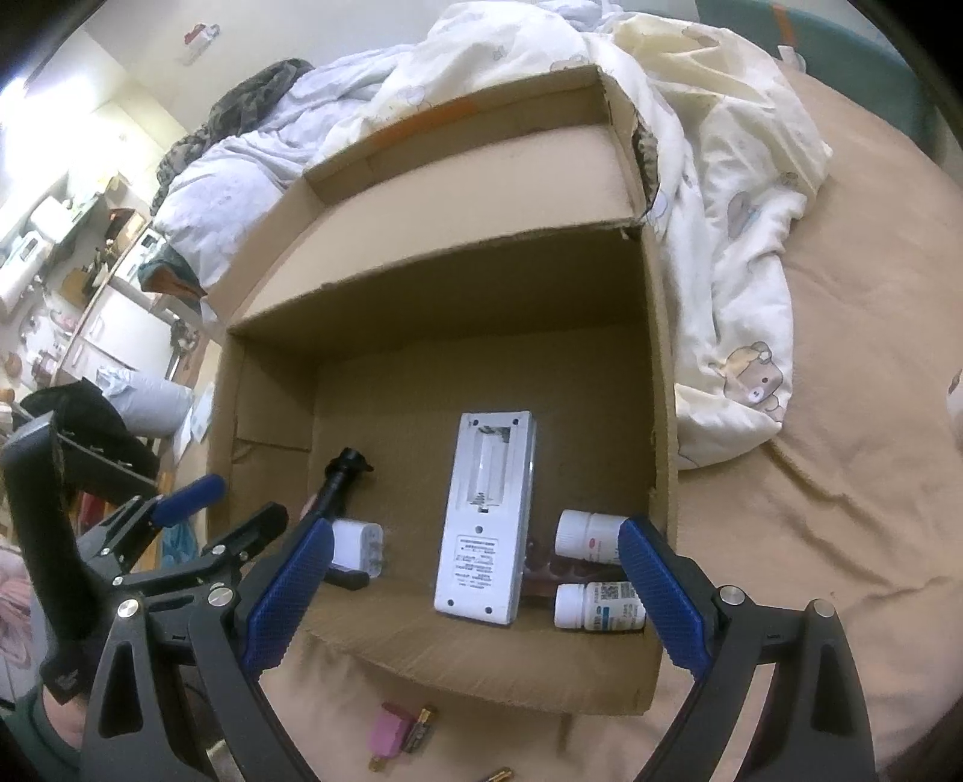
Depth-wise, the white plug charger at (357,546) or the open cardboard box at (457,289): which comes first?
The open cardboard box, it seems.

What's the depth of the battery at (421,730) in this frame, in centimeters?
18.2 centimeters, roughly.

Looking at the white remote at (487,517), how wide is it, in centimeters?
The white remote at (487,517): about 4.7 centimeters.

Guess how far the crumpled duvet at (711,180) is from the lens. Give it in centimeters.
It's roughly 20.4 centimeters from the lens.

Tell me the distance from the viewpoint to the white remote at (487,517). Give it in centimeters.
Approximately 19.7 centimeters.

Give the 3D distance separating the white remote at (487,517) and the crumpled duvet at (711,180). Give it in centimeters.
That's roughly 29.9 centimeters.

